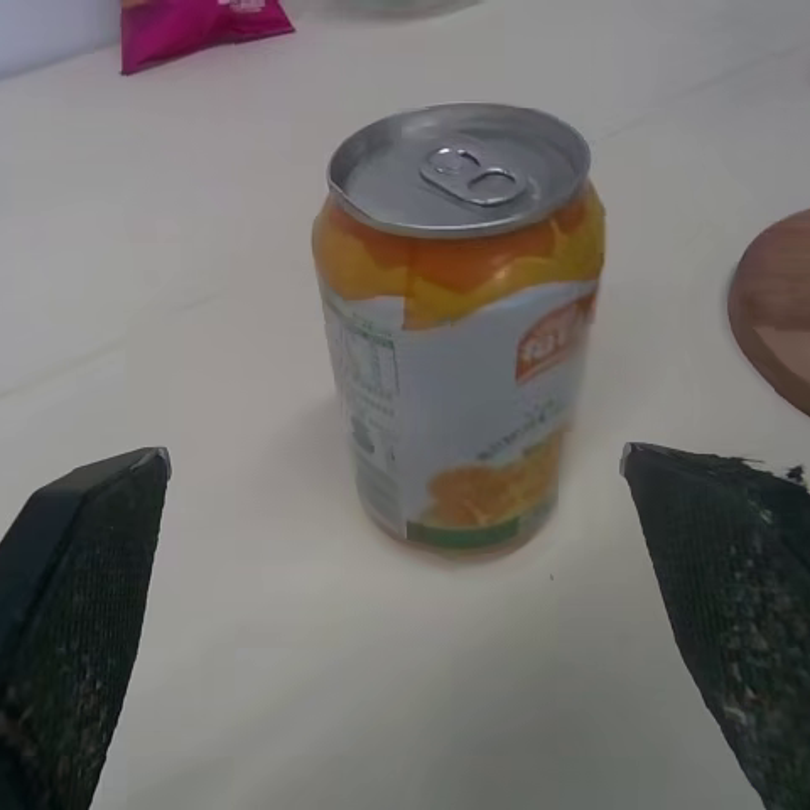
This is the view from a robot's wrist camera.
1. Planning a pinch grasp on the can seen at (461,329): how wide is it?
56 millimetres.
2. Whats the length of the can seen at (461,329)
110 millimetres.
3. Find the distance between the can seen at (461,329) and the camera.
128 millimetres.
